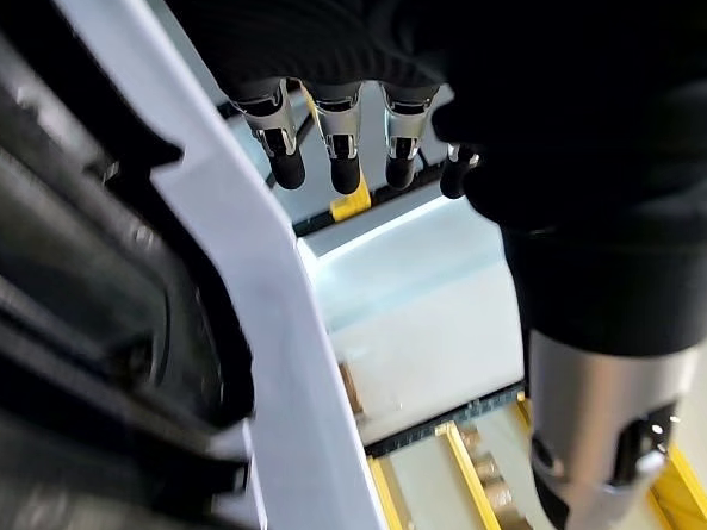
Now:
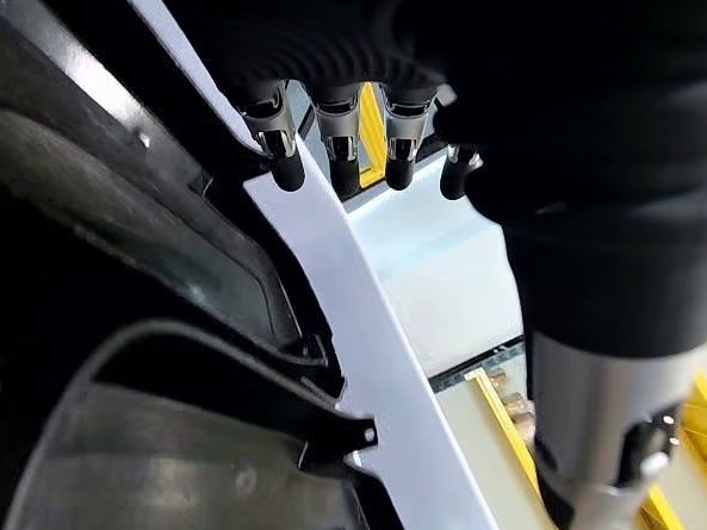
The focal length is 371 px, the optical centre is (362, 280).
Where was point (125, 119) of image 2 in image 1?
[27, 100]
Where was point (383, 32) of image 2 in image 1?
on the gripper
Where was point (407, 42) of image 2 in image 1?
on the gripper
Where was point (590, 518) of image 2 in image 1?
on the gripper
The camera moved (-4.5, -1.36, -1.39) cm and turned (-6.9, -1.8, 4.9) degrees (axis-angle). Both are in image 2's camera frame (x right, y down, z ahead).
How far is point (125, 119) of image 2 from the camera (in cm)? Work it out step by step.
Match in image 1: (27, 100)
Lens distortion: small
Without the rotation = (27, 100) rotated by (6.9, 1.8, -4.9) degrees = (11, 78)
Shift in x = 11 - 125 = -114 px
Pixels from centre = 11 - 362 = -351 px
Depth = (focal length * move right - pixels from centre * move ahead) / shift = (371 * (-4.5) - (-351) * (-1.39)) / (-114) = (-1669.5 - 487.89) / (-114) = -2157.39 / (-114) = 18.9 cm
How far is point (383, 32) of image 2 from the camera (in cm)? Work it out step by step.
Match in image 1: it moves with the camera, so can't triangulate
Depth by eye ≈ 7.1 cm
